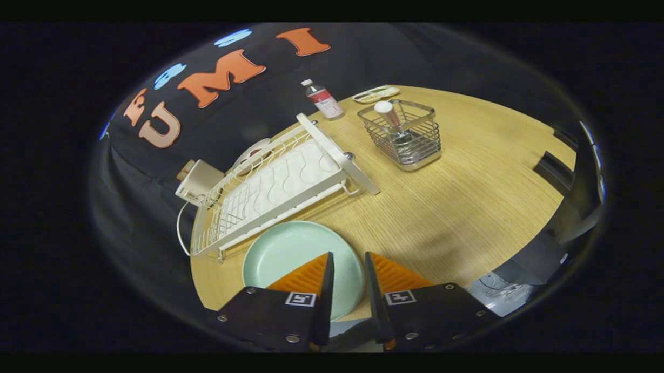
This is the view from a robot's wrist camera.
Question: What is the range offset of the small bottle at 321,99 behind the plate at 288,252? Answer in a sentence.
Answer: Depth difference is 23.1cm.

Question: What is the range offset of the dish rack at 277,188 behind the table at 466,209? Answer in a sentence.
Answer: Depth difference is 21.1cm.

Question: What is the range offset of the spot at 441,76 behind the spot at 443,183? Answer in a sentence.
Answer: Depth difference is 46.3cm.

Question: What is the range offset of the spot at 354,78 behind the spot at 415,306? Answer in a sentence.
Answer: Depth difference is 60.7cm.

Question: What is the range offset of the spot at 297,88 behind the spot at 345,232? Answer in a sentence.
Answer: Depth difference is 41.9cm.

Question: What distance separates the spot at 281,169 from the camera? Answer in a sentence.
Answer: The spot at 281,169 sits about 41.1cm away.

Question: Work out how far the small bottle at 321,99 is from the table at 466,209. Tell me briefly.
Answer: Roughly 49.0cm in a straight line.

